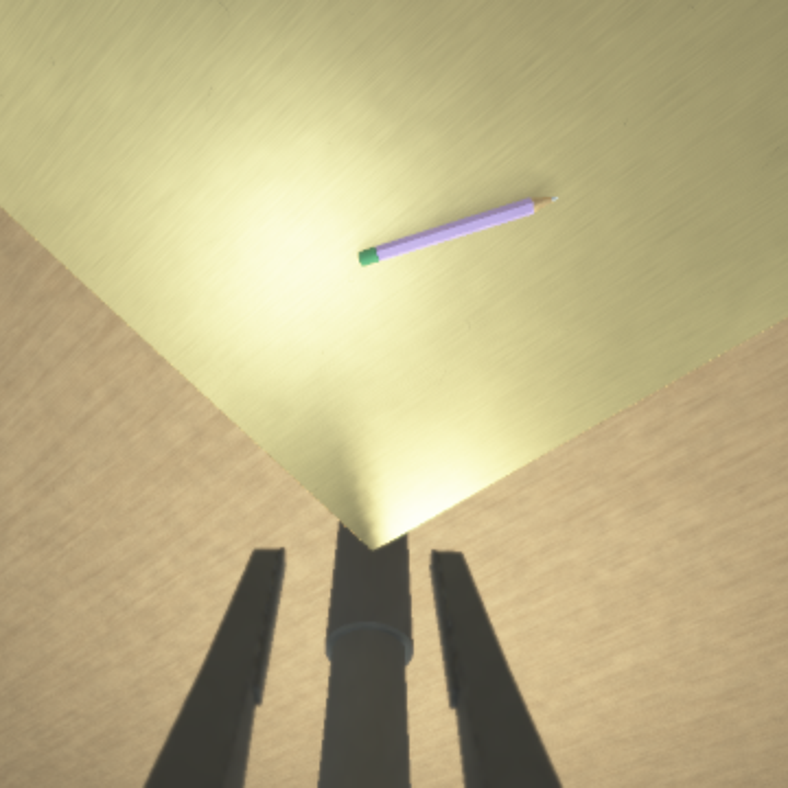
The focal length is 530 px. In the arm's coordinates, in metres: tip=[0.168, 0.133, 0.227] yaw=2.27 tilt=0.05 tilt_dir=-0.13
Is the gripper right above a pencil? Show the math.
Pencil: pixel (452, 230)
Spot straight below the gripper: (377, 240)
Gap right in the image ≈ 0.047 m
Gap up in the image ≈ 0.009 m
Image right, in the arm's axes = (cos(yaw), sin(yaw)) = (cos(2.27), sin(2.27)) = (-0.644, 0.765)
Image up, in the arm's axes = (-sin(yaw), cos(yaw)) = (-0.765, -0.644)
Move = gap right * image right + gap up * image up = 0.047 * (-0.644, 0.765) + 0.009 * (-0.765, -0.644) = (-0.037, 0.030) m
Target = tip + move = (0.168, 0.133) + (-0.037, 0.030) = (0.131, 0.163) m
Length of the move = sqrt((-0.037)^2 + 0.030^2) = 0.048 m
Lined up (within 0.02 m)? 0.048 >= 0.02, so no
